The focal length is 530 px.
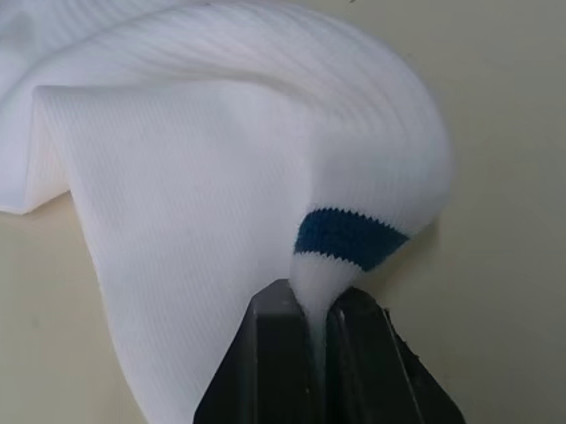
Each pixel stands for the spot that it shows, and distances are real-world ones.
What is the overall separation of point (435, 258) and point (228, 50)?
2.39 inches

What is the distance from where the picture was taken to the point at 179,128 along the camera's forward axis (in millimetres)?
111

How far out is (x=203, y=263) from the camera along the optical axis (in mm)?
103

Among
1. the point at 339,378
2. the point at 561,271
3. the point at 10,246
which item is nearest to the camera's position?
the point at 339,378

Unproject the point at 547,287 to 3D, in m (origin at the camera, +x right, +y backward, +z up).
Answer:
(0.046, -0.093, -0.013)

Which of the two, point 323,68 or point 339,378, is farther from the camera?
point 323,68

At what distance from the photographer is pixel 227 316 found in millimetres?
98

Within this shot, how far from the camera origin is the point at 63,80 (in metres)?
0.125

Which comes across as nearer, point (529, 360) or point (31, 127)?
point (529, 360)

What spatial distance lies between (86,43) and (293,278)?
83 mm

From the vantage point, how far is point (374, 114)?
0.093m

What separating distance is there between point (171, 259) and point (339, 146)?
0.040 metres

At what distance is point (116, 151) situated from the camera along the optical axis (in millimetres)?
112

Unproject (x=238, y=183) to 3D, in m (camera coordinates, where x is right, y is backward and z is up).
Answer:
(-0.009, -0.104, 0.006)

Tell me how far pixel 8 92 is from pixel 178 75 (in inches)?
2.13

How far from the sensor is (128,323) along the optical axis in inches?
4.08

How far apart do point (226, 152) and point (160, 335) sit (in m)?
0.038

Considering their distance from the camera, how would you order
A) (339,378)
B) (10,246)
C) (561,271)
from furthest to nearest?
(10,246) > (561,271) > (339,378)

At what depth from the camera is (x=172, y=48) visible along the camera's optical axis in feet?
0.384

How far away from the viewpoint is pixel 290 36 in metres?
0.109

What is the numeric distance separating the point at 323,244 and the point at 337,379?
2.4cm

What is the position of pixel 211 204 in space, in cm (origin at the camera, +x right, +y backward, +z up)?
(-1.4, -10.5, 0.1)
